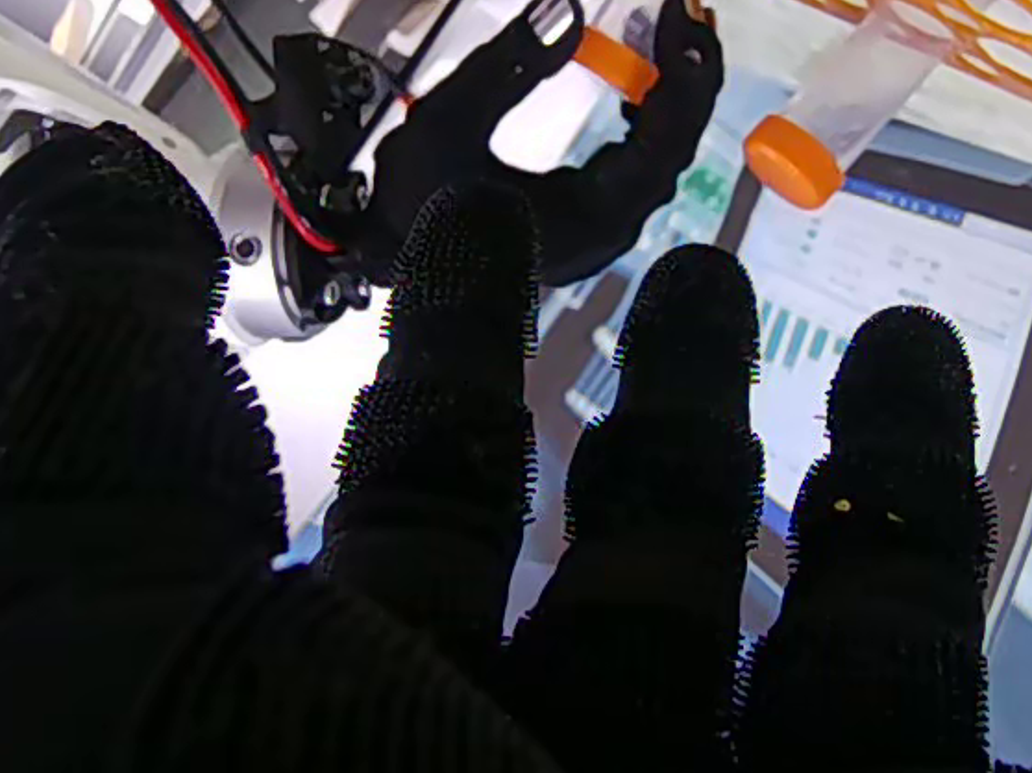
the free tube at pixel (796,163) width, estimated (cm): 3.3
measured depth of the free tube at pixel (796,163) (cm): 31.9
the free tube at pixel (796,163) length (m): 0.072
